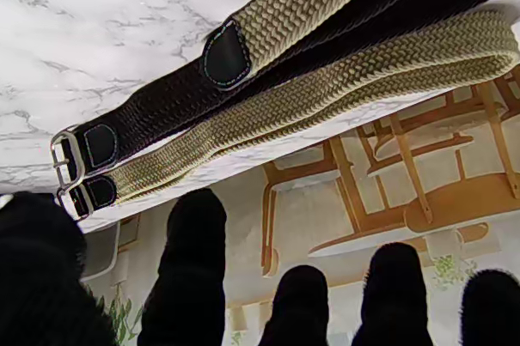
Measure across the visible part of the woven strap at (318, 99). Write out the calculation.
Physical size ≈ 36.4 cm
Endpoints: (119, 166), (513, 34)
Apparent size = √((513 - 119)² + (166 - 34)²) = 416 px
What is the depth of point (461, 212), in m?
0.653
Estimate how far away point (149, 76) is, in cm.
29.8
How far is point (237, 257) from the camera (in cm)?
80.1
